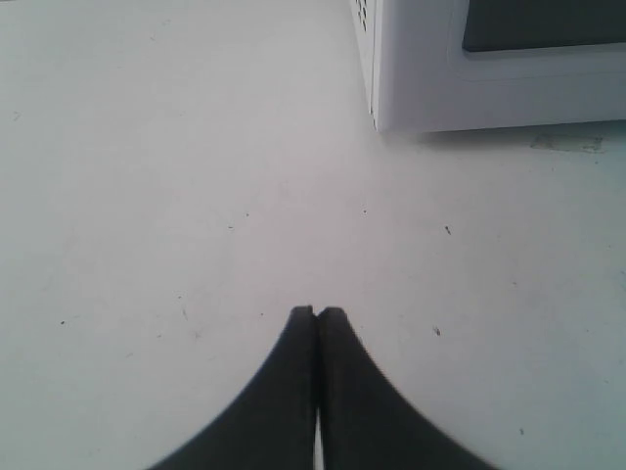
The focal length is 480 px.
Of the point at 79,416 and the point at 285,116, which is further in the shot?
the point at 285,116

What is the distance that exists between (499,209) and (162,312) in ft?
0.694

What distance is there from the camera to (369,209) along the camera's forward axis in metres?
0.313

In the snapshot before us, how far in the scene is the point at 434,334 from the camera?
24.4cm

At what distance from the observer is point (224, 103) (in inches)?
16.08

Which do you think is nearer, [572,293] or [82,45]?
[572,293]

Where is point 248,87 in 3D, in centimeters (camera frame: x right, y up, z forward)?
(-5.5, 11.0, 42.4)

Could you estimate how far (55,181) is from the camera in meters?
0.345

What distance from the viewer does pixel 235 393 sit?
0.741 feet

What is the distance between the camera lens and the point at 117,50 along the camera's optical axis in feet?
1.574

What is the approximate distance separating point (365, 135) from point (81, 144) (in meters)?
0.219

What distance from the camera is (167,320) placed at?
25.6 centimetres

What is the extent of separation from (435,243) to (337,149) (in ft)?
0.366

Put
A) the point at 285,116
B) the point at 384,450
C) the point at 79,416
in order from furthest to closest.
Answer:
the point at 285,116, the point at 79,416, the point at 384,450

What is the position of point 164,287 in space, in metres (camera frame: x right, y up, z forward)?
(-0.083, -0.042, 0.273)

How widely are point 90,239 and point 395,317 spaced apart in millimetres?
193

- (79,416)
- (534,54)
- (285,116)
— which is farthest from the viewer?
(285,116)

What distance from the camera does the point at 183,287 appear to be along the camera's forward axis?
272 millimetres

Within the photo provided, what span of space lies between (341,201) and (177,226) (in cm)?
10.8

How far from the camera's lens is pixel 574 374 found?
0.224 meters

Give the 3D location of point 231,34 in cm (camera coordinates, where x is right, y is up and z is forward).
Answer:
(-8.2, 18.3, 49.7)

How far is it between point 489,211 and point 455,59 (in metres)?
0.096
